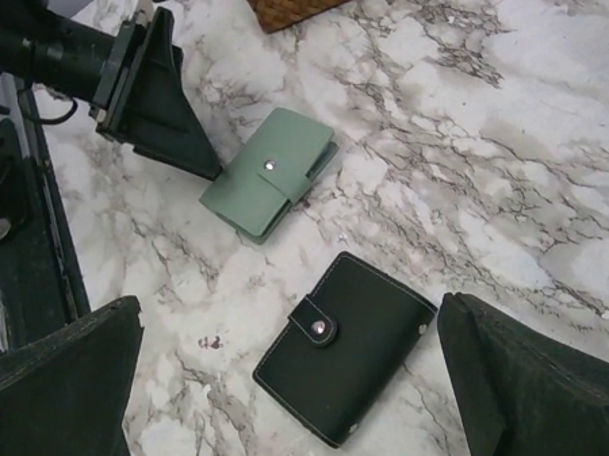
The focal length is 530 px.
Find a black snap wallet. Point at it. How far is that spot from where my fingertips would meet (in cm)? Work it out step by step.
Where the fingertips would meet: at (293, 309), depth ≈ 14.9 cm
Black snap wallet: at (353, 330), depth ≈ 32.9 cm
Forward = object depth - fingertip depth = 32.9 - 14.9 = 18.0 cm
Right of the fingertips ≈ 3.0 cm
Down from the fingertips ≈ 3.7 cm
Straight-line distance = sqrt(forward^2 + right^2 + down^2) = sqrt(18.0^2 + 3.0^2 + 3.7^2) = 18.6 cm
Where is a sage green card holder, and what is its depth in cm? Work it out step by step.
Position in the image: (275, 168)
Edges: (228, 224), (314, 121)
Apparent size = sqrt((314 - 228)^2 + (224 - 121)^2) = 134 px
True size ≈ 10.7 cm
Depth = focal length * true size / apparent size = 530 * 10.7 / 134 = 42.3 cm
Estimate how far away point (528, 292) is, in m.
0.320
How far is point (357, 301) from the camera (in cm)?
33.7
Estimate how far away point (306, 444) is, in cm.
33.1
